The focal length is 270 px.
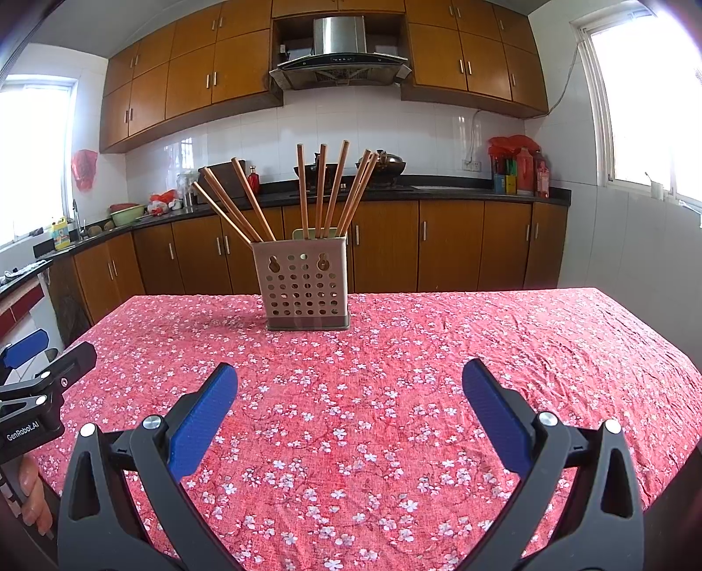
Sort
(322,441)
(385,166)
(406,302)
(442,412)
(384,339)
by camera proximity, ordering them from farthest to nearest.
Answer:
(385,166), (406,302), (384,339), (442,412), (322,441)

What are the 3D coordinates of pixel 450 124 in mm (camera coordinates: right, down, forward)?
(766, -1231, 1710)

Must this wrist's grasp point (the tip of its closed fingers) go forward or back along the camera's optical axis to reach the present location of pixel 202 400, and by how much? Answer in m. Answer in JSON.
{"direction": "back", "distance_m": 0.050}

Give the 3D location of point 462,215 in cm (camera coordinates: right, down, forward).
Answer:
(64.1, -39.8, 142.6)

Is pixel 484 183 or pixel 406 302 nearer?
pixel 406 302

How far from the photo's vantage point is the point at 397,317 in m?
0.43

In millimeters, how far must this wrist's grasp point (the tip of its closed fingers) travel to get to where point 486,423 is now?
70

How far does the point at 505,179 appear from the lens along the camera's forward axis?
1.67m

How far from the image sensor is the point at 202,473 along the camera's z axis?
170 millimetres

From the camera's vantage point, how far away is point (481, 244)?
4.894 ft

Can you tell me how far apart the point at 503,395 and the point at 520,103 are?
2.15 metres

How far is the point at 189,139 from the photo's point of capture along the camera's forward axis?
1689mm

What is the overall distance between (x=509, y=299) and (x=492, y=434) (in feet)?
1.56

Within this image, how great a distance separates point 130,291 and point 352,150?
1860 millimetres

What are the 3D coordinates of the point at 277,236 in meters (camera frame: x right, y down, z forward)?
(-0.404, -0.273, 1.450)

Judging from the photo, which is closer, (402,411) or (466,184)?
(402,411)

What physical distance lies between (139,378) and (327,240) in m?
0.33

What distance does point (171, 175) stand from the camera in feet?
5.86

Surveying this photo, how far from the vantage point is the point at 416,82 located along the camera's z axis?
1.30 meters

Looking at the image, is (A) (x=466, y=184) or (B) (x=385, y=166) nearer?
(B) (x=385, y=166)

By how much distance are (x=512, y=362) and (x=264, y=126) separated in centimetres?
208.6

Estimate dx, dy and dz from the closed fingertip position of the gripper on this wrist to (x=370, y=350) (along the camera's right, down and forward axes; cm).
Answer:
(2.5, 5.0, 22.4)

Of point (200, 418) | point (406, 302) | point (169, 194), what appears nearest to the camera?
point (200, 418)

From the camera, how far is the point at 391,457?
198mm

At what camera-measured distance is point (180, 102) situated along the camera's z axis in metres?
1.26

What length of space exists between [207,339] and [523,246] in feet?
5.83

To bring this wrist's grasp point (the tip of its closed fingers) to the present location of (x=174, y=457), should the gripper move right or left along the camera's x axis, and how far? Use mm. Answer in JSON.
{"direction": "left", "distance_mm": 53}
